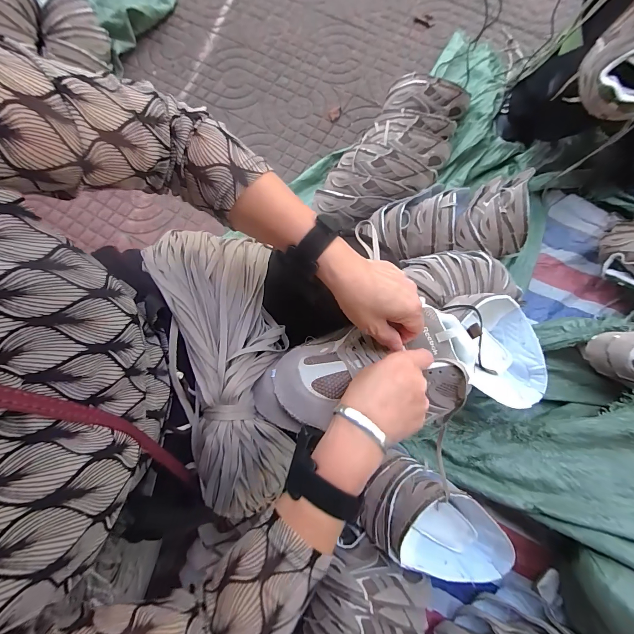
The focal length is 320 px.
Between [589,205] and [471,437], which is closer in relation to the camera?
[471,437]

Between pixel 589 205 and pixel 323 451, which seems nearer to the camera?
pixel 323 451

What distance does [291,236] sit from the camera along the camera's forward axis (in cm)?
29.6

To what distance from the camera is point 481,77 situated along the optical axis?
1001 mm

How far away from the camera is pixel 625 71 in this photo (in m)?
0.588

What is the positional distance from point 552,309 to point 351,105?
86.3 cm

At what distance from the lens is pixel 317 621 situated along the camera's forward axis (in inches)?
24.19

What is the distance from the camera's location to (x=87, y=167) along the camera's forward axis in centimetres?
22.3

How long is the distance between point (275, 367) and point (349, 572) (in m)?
0.501

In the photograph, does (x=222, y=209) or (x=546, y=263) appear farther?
(x=546, y=263)

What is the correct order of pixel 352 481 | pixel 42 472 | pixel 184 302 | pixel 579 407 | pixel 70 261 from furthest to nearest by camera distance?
pixel 579 407, pixel 184 302, pixel 352 481, pixel 70 261, pixel 42 472

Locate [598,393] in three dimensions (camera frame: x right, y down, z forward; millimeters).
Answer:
(671, 183, 772)

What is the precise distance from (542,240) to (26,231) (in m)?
1.084

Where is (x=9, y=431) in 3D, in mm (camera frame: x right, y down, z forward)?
(-176, 66, 185)

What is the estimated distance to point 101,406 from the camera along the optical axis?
23.2 centimetres

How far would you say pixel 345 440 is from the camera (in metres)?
0.275

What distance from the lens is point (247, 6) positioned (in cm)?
114.7

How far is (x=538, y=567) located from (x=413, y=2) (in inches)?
67.33

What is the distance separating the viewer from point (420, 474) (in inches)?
25.21

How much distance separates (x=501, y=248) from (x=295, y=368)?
0.689m

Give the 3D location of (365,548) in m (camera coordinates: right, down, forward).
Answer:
(0.096, 0.457, 0.638)

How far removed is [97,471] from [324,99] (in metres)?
1.179

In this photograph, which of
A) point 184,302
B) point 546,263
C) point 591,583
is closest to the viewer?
point 184,302
